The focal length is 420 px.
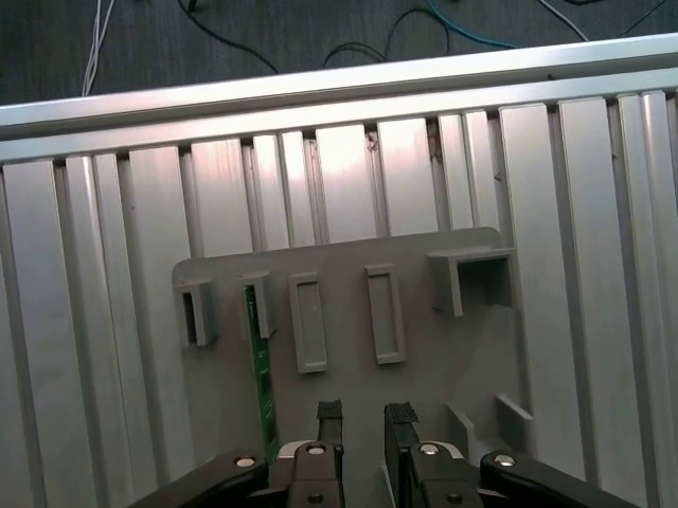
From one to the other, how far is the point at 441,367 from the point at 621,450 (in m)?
0.135

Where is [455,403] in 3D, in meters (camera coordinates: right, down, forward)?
(0.074, 0.090, 0.263)

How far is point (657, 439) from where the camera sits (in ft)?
0.898

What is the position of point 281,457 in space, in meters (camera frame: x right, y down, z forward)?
(-0.015, 0.054, 0.114)

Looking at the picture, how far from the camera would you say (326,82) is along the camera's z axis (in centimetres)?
26.5

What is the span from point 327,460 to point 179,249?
19.6cm

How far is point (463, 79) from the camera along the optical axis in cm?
27.0

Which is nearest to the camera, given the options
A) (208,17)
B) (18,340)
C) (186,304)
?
(186,304)

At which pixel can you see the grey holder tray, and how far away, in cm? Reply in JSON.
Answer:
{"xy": [350, 266], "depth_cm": 25.9}

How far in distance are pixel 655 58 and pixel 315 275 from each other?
262 mm

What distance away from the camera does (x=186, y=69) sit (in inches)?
42.80

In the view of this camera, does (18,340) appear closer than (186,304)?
No

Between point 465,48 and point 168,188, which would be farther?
point 465,48

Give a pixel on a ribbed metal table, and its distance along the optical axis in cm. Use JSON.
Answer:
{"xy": [350, 159], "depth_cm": 26.8}

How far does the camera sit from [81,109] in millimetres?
262

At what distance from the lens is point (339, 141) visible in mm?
268

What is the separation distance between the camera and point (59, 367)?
0.264 m

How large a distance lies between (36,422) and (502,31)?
1.271 m

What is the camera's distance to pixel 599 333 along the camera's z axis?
272 millimetres
